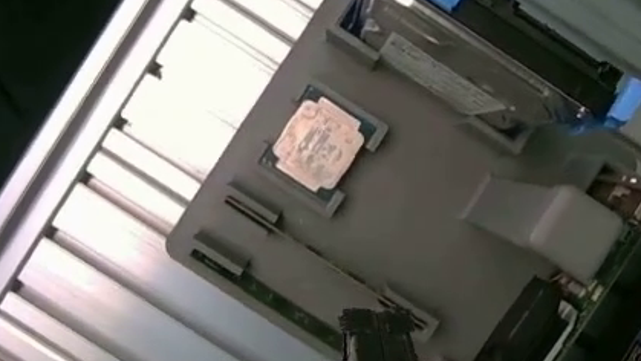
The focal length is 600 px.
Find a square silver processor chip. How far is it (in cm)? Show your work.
Position in the image: (318, 144)
Opposite edges: (295, 181), (341, 109)
Apparent span = √((341 − 295)² + (181 − 109)²) = 85 px
Real span ≈ 5.0 cm
Depth = focal length × real span ÷ apparent span = 600 × 5.0 ÷ 85 = 35.3 cm
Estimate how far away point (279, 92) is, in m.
0.36
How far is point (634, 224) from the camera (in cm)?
29.7
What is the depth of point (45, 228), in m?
0.37
